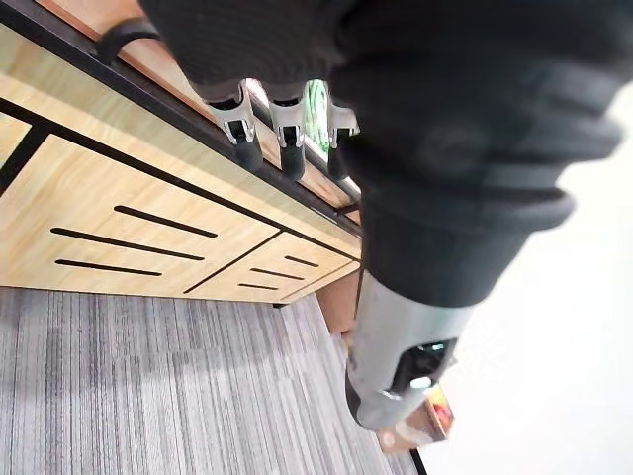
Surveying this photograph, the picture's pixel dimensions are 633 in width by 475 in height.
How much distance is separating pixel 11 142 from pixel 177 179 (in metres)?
0.178

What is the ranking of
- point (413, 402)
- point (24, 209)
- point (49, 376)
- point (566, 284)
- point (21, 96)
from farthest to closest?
point (566, 284), point (49, 376), point (24, 209), point (21, 96), point (413, 402)

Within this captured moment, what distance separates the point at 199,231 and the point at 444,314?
1.983 ft

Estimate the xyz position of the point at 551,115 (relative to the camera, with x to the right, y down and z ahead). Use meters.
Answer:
(0.035, -0.020, 0.047)

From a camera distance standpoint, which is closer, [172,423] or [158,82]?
[158,82]

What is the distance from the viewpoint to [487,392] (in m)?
1.424

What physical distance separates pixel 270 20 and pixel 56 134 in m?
0.403

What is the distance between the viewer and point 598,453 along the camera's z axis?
3.801 ft

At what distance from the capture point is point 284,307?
4.588ft

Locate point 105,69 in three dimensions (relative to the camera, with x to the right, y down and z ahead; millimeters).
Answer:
(-210, -168, 285)

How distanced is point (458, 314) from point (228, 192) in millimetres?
505

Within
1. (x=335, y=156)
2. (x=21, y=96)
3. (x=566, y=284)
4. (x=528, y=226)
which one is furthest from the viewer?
(x=566, y=284)

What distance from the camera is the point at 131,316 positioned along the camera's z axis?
812 millimetres

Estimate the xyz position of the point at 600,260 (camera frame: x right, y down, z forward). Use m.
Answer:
(1.177, 0.062, 1.276)

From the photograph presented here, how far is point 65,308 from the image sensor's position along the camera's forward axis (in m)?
0.697

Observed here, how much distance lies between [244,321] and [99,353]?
1.603 ft

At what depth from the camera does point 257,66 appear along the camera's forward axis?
75mm

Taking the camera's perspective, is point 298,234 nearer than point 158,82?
No

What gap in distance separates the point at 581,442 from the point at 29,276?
6.135 ft

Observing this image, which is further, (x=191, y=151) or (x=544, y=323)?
(x=544, y=323)

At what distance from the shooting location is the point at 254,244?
0.739 m

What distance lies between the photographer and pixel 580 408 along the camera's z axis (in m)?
1.221

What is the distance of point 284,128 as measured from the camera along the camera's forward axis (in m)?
0.157
